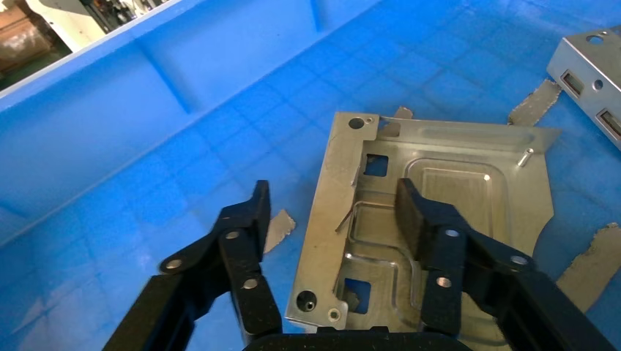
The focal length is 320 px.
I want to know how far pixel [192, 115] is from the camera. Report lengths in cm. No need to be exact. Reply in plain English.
Pixel [192, 115] sits about 23 cm away.
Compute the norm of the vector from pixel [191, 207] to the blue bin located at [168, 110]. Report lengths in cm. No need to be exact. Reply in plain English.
approx 7 cm
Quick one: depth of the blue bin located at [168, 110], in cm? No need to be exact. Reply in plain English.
21 cm.
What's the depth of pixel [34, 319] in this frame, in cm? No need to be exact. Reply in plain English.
I'd say 17 cm.
